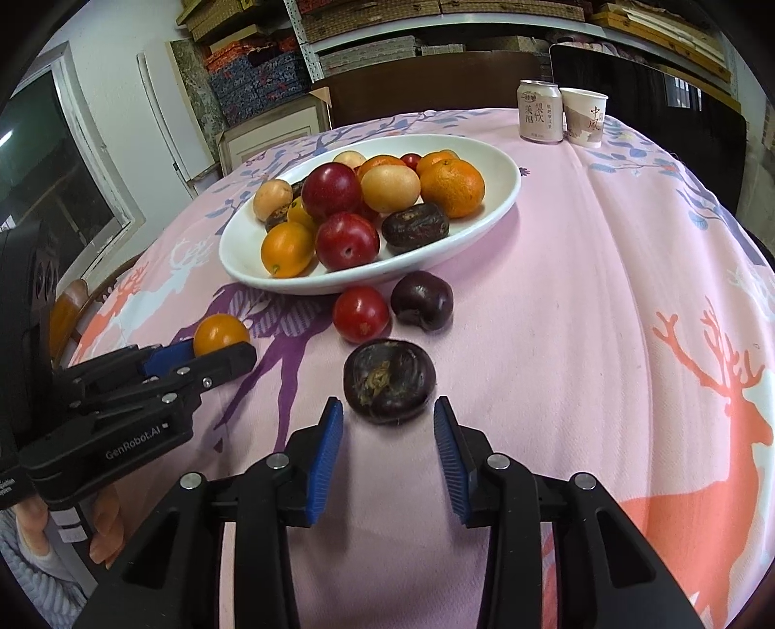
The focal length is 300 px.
Operator: Express, in the camera's frame, the shift needed to bring the dark plum located at (422, 300) to the location of the red fruit located at (361, 313): left/right, up/down, forward/back. (Unit: meters)
Robot: 0.030 m left / 0.006 m down / 0.000 m forward.
Operator: Considering only width, is the dark plum too wide to pass between fingers opened to 0.06 m?
Robot: No.
Operator: In camera terms, the target is the dark wrinkled fruit located at (390, 380): what left/right, up/down and forward/back move should the red fruit located at (361, 313) make to get there? (Unit: meters)
Robot: 0.014 m right / 0.028 m down / 0.028 m back.
Operator: With the gripper camera view in mind, would the dark wrinkled fruit located at (390, 380) be narrower than 0.06 m?
Robot: Yes.
